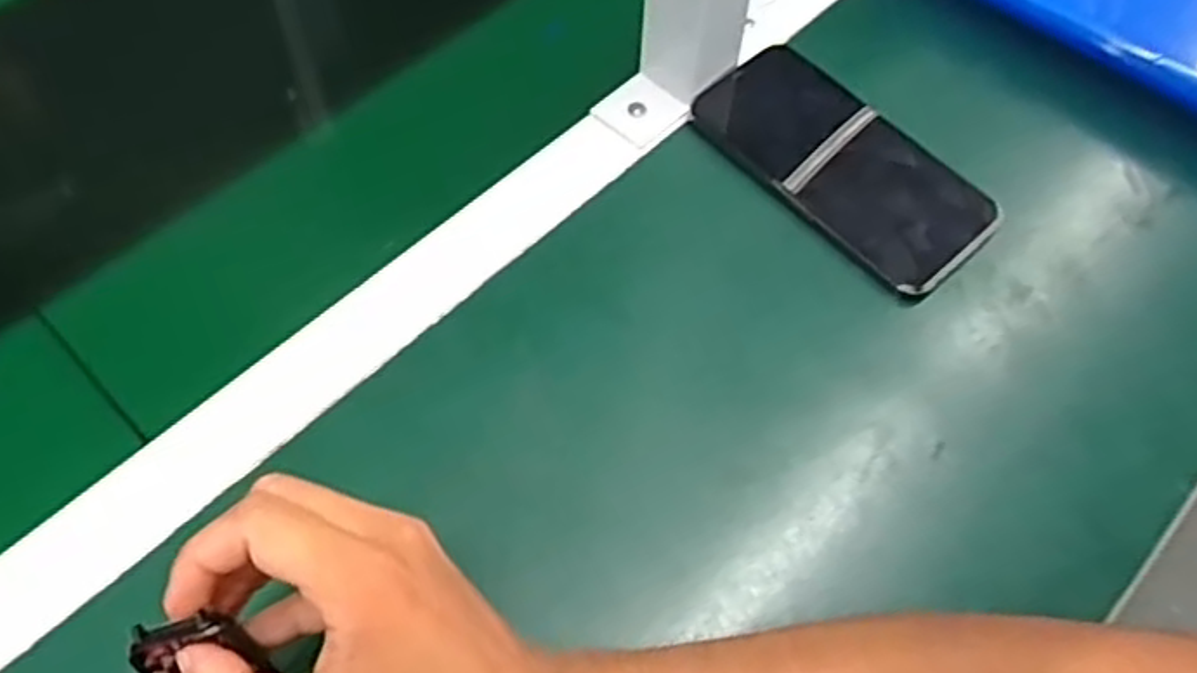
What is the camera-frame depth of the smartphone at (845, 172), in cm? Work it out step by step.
Opposite edges: (723, 77), (965, 260)
Actual size across the line of sight ≈ 16.0 cm
Size in pixels = √((965 − 723)² + (260 − 77)²) = 303 px
Focal length ≈ 1000 px
Depth = focal length × actual size ÷ size in pixels = 1000 × 16.0 ÷ 303 = 52.8 cm
